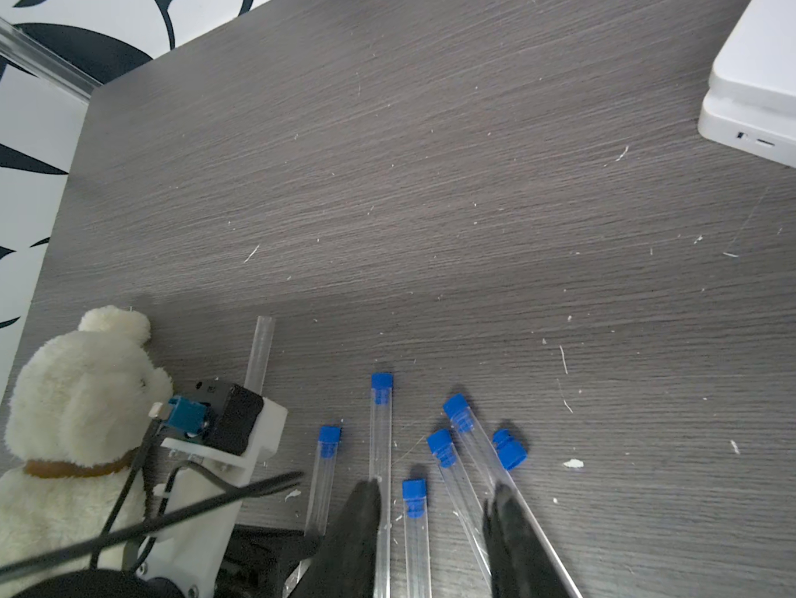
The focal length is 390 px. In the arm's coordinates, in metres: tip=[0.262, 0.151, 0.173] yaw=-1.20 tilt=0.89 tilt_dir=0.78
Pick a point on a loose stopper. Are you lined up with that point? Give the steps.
Loose stopper: pixel (509, 448)
Going straight down, the gripper lands at: (568, 454)
Offset right in the picture ≈ -0.033 m
Offset up in the picture ≈ 0.003 m
Picture right, in the arm's axes = (cos(yaw), sin(yaw)) = (cos(-1.20), sin(-1.20)) = (0.362, -0.932)
Picture up, in the arm's axes = (-sin(yaw), cos(yaw)) = (0.932, 0.362)
Move = offset right × picture right + offset up × picture up = -0.033 × (0.362, -0.932) + 0.003 × (0.932, 0.362) = (-0.009, 0.032) m
New position = tip + move = (0.262, 0.151) + (-0.009, 0.032) = (0.253, 0.183) m
Distance to move = √((-0.009)² + 0.032²) = 0.033 m
Lined up (within 0.02 m)? 0.033 ≥ 0.02, so no
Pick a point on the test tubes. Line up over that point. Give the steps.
Test tubes: pixel (381, 445)
Going straight down, the gripper lands at: (568, 454)
Offset right in the picture ≈ -0.130 m
Offset up in the picture ≈ 0.001 m
Picture right, in the arm's axes = (cos(yaw), sin(yaw)) = (cos(-1.20), sin(-1.20)) = (0.362, -0.932)
Picture up, in the arm's axes = (-sin(yaw), cos(yaw)) = (0.932, 0.362)
Move = offset right × picture right + offset up × picture up = -0.130 × (0.362, -0.932) + 0.001 × (0.932, 0.362) = (-0.046, 0.122) m
New position = tip + move = (0.262, 0.151) + (-0.046, 0.122) = (0.216, 0.273) m
Distance to move = √((-0.046)² + 0.122²) = 0.130 m
Lined up before the move (within 0.02 m)? 0.130 ≥ 0.02, so no
